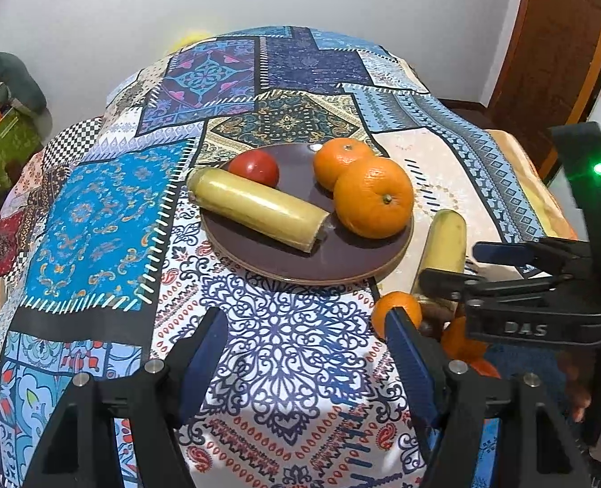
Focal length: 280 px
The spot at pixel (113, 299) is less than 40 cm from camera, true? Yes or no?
yes
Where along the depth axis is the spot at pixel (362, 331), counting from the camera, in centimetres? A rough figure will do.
18
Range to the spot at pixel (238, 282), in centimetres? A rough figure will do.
20
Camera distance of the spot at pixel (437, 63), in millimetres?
1384
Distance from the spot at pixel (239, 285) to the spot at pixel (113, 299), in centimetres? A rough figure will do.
11
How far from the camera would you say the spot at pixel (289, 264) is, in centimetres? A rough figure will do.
20
